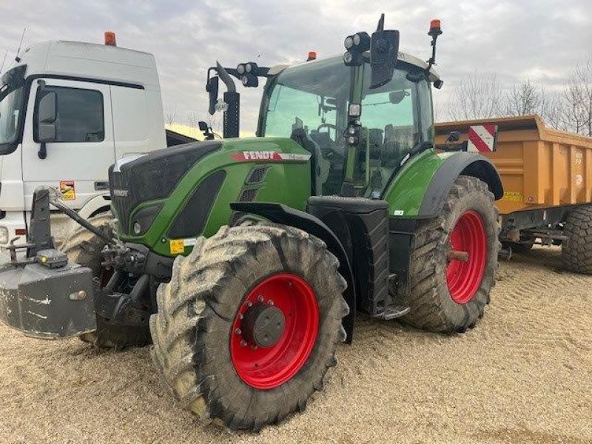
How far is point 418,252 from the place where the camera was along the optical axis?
391 centimetres

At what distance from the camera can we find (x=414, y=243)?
389 centimetres

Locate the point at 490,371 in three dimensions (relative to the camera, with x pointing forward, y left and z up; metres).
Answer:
(3.56, -1.39, -1.07)

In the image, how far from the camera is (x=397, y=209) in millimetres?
3891

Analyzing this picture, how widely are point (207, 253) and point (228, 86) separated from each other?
2.00m

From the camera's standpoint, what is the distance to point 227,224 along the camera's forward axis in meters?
3.35

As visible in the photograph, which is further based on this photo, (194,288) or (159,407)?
(159,407)

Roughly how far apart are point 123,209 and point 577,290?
17.4 feet

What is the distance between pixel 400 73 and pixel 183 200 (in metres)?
2.19

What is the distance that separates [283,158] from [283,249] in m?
1.06

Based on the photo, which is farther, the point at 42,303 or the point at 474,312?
the point at 474,312

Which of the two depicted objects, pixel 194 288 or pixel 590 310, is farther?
pixel 590 310

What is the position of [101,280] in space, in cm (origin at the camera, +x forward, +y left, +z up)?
(365, 144, -43)

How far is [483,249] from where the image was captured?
4.62 meters

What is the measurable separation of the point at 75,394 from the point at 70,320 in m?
0.90

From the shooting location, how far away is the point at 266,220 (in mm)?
3340

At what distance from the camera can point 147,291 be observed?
3260 mm

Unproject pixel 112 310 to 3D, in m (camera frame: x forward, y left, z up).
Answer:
(3.04, 1.12, -0.54)

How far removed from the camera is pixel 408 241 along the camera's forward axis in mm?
3830

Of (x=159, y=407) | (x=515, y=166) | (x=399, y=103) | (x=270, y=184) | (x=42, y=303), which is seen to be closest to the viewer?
(x=42, y=303)

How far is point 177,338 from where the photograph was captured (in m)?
2.43

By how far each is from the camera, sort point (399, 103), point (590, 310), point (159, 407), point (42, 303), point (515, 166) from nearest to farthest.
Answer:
point (42, 303) → point (159, 407) → point (399, 103) → point (590, 310) → point (515, 166)

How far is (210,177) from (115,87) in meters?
3.92
